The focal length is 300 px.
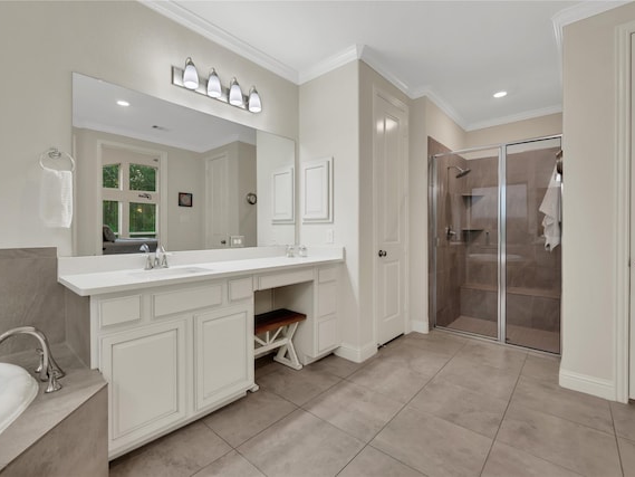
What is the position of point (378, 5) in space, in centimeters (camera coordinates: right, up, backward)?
(41, 157, -203)

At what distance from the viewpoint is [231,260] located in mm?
2412

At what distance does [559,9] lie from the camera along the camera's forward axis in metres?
2.09

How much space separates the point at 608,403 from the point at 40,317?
337 cm

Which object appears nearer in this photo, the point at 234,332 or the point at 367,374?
the point at 234,332

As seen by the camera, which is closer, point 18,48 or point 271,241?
point 18,48

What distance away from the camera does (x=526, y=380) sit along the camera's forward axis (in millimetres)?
2256

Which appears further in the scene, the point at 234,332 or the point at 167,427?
the point at 234,332

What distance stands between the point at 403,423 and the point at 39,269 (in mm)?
2129

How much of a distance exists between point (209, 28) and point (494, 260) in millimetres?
3356

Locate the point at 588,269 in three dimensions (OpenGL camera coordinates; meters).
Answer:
(1.82, -0.21, -2.06)

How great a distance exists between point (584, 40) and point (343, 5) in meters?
1.64

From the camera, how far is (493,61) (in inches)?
108

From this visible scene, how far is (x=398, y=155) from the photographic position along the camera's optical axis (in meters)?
3.08

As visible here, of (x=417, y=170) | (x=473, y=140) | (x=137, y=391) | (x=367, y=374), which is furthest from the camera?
(x=473, y=140)

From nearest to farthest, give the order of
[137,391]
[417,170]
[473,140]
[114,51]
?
[137,391] < [114,51] < [417,170] < [473,140]

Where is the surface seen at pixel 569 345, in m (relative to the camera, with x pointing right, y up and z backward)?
(1.75, -0.75, -2.14)

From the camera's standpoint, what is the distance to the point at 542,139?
9.21 ft

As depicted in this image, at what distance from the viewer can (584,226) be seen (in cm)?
207

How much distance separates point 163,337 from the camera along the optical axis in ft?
4.97

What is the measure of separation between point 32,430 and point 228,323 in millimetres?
928

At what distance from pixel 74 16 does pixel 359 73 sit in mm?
1909

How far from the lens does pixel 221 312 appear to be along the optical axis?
1771 mm
